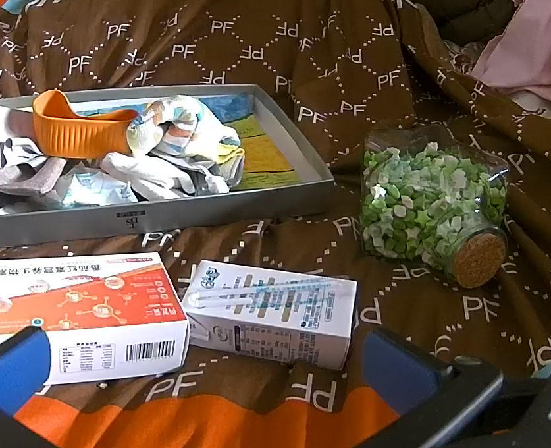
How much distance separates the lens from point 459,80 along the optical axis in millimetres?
598

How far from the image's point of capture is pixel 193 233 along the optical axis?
40.3cm

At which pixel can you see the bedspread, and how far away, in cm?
[201,33], 66.8 cm

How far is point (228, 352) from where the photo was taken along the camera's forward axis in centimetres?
31.8

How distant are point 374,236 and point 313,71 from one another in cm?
31.2

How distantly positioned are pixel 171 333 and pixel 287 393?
0.260 ft

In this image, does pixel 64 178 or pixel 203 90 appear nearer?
pixel 64 178

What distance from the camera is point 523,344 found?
11.61 inches

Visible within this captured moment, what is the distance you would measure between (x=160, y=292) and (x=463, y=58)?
24.59 inches

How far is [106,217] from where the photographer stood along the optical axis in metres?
0.381

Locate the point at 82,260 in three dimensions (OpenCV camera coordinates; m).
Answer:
(-0.130, 0.025, 0.312)

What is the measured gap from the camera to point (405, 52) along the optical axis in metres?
0.697

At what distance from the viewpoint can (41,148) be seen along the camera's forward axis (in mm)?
389

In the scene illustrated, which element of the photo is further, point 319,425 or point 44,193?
point 44,193

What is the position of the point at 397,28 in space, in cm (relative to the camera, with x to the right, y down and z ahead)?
(20.0, -30.3, 71.1)

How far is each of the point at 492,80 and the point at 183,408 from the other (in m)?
0.541

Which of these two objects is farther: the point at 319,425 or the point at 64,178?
the point at 64,178

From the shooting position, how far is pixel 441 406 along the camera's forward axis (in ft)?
0.243
